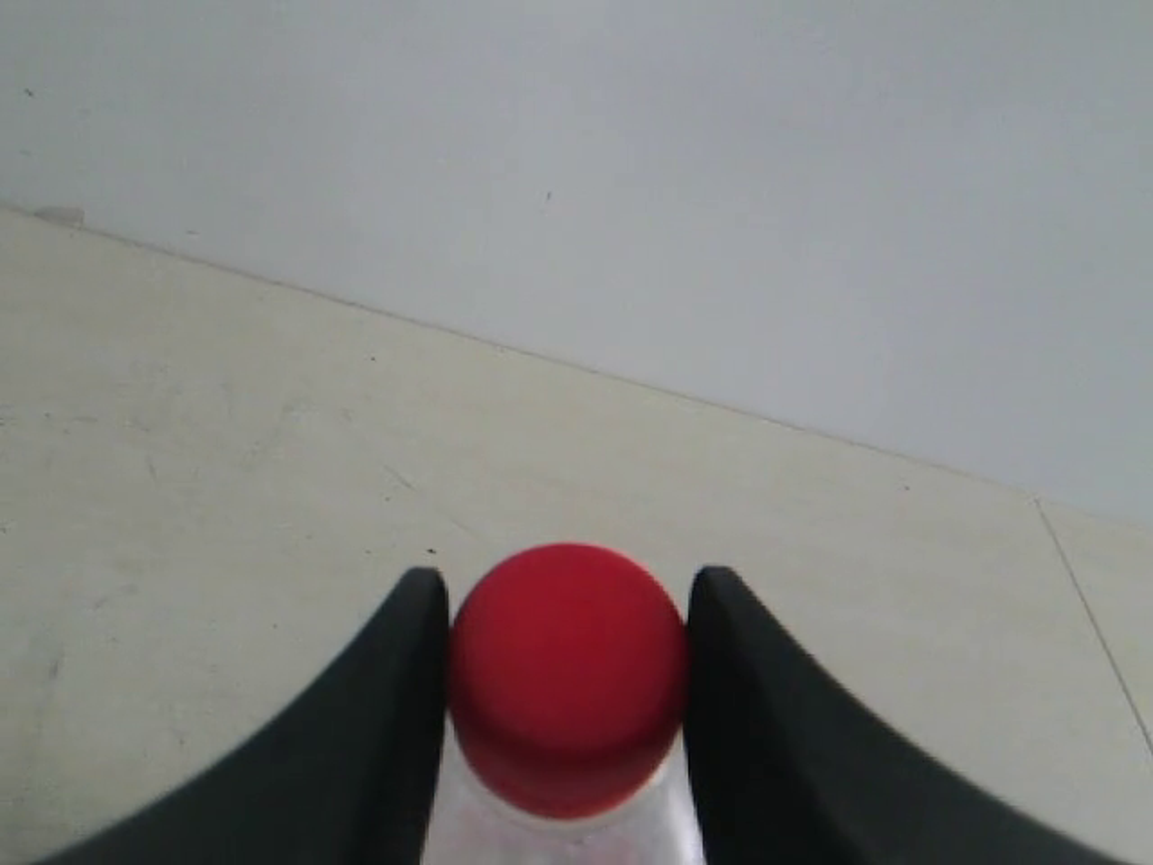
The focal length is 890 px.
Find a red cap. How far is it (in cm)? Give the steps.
Position in the image: (568, 676)
Edges: (568, 545), (568, 817)
Size in the image = 817 - 545 = 272 px
Actual size ≈ 3.2 cm
Depth = focal length · actual size / size in the image = 890 · 3.2 / 272 = 10.5 cm
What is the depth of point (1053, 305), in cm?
46.3
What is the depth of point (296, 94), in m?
0.383
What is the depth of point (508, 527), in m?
0.406
